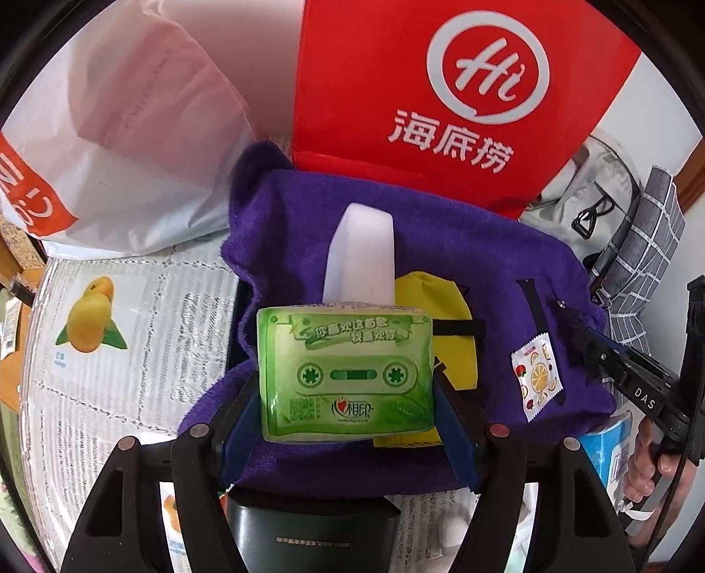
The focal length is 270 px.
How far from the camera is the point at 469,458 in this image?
0.068 metres

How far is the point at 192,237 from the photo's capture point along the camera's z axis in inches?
6.76

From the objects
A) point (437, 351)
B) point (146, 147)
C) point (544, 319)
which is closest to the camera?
point (146, 147)

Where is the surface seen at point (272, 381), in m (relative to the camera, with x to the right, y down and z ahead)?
(-0.028, 0.028, 0.096)

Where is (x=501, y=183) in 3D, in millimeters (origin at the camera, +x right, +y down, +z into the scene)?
(129, -104, 185)

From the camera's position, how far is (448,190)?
200 millimetres

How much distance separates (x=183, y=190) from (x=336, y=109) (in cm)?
11.0

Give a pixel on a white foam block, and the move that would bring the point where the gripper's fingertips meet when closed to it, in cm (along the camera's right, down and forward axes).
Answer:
(361,256), offset (0.7, -6.1, 0.9)

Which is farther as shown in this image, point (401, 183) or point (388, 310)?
point (401, 183)

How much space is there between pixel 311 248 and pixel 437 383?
0.440 feet

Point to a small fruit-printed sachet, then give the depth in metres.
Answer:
[538,379], 0.191 metres

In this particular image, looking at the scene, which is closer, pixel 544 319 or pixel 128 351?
pixel 128 351

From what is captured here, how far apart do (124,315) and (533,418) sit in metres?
0.339

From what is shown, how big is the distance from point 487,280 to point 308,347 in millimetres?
192

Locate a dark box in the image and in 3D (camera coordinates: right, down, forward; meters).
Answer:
[313, 533], at (-0.014, 0.094, 0.082)

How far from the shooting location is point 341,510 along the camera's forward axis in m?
0.095

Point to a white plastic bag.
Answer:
(132, 132)

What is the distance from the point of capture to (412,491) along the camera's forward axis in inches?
4.79

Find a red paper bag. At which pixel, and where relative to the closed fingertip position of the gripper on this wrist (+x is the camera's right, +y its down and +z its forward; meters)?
[463,88], offset (0.071, -0.169, -0.016)

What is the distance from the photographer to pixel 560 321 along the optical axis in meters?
0.227

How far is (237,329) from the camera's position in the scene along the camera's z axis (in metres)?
0.136

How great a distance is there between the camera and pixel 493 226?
21.8 cm

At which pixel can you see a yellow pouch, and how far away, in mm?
(441, 326), 167 mm
